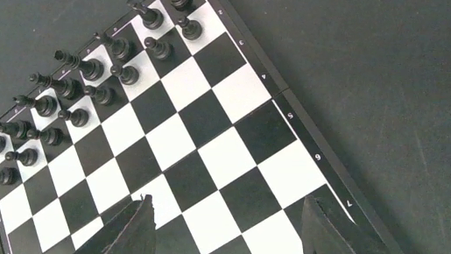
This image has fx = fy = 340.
L/R of the pawn at (x=77, y=117) w.r.t. gripper - Left
the pawn at (x=77, y=117) camera distance - 11.0 inches
